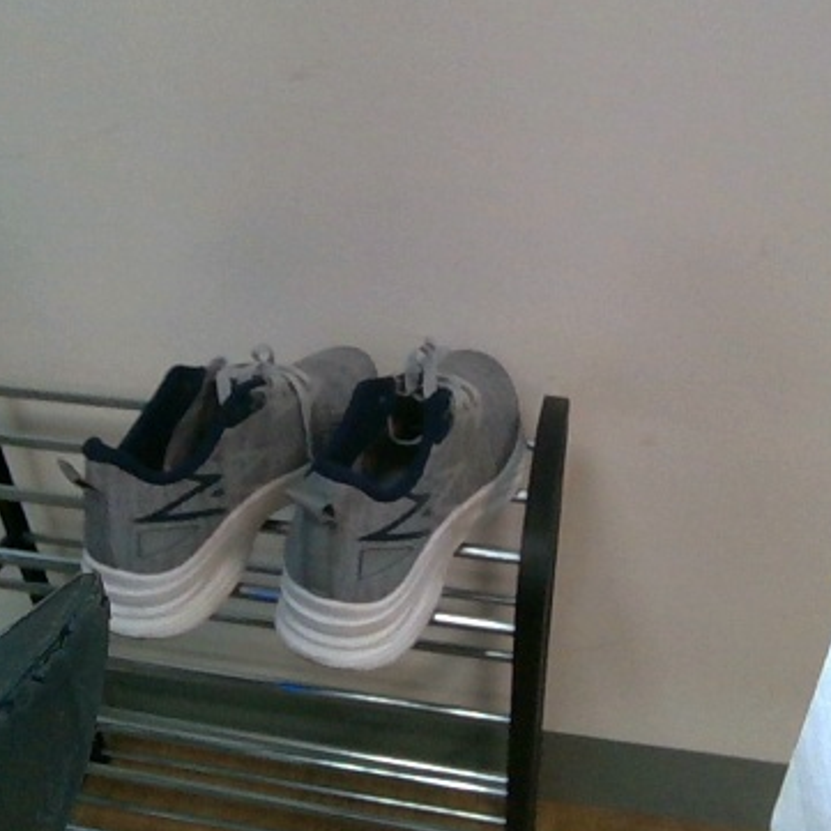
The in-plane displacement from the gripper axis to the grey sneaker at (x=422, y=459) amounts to 0.2 inches left and 7.6 inches down.
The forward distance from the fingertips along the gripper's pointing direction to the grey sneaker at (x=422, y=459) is 12.6 inches.
